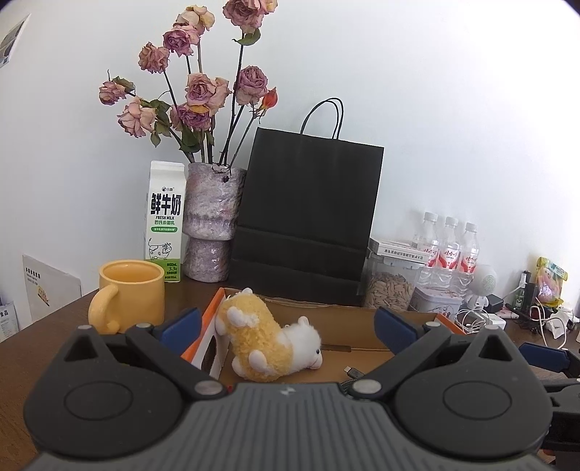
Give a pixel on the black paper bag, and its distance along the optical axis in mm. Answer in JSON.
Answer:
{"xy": [308, 207], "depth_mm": 506}

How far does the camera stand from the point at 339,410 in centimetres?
4.9

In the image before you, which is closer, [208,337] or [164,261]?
[208,337]

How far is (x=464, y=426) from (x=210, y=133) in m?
0.515

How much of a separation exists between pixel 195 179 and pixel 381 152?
1.182 ft

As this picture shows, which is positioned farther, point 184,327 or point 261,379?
point 261,379

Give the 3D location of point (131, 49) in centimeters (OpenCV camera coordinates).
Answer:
(-48.4, -59.4, 57.1)

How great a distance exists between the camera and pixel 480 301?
1.859 ft

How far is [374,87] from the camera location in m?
0.553

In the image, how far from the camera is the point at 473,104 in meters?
0.533

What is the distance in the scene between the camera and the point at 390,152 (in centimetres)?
57.8

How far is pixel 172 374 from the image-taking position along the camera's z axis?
6.2 centimetres

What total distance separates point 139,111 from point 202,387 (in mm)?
481

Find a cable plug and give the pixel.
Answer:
[352, 370]

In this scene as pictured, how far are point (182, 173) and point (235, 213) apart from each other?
133 mm

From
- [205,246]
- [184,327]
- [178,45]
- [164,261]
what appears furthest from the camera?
[205,246]

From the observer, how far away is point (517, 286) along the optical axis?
601mm

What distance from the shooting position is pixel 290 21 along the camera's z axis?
1.752ft

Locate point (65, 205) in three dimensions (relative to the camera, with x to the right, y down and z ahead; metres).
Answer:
(-0.737, -0.121, 0.665)

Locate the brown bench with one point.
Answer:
(44, 344)
